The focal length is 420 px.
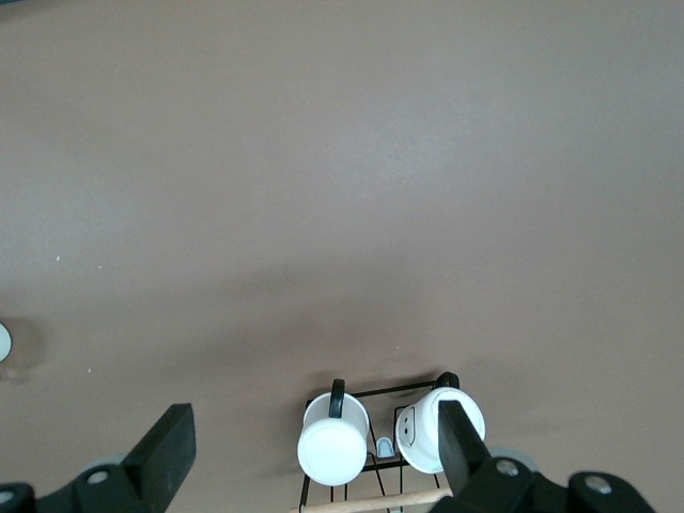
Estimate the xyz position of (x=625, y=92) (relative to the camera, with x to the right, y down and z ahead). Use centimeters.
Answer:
(39.9, -23.6, 58.2)

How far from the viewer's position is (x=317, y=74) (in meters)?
0.59

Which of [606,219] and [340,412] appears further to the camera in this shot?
[606,219]

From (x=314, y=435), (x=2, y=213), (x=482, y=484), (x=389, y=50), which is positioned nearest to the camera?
(x=482, y=484)

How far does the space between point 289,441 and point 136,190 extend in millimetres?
461

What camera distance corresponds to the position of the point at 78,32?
0.58 meters

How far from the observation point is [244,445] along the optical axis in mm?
673

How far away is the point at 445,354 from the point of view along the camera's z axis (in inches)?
25.35

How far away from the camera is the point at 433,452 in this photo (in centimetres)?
51.6

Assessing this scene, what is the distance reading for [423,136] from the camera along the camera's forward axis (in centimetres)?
59.7

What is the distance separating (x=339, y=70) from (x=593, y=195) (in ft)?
1.35

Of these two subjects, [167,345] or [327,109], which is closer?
[327,109]

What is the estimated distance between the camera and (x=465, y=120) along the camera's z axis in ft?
1.94

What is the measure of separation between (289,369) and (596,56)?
0.64m

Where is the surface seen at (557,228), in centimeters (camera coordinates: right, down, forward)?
(31.6, -4.5, 61.2)

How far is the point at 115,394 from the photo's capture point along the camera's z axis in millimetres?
664

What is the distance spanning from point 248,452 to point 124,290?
1.077 feet

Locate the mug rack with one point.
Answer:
[387, 464]
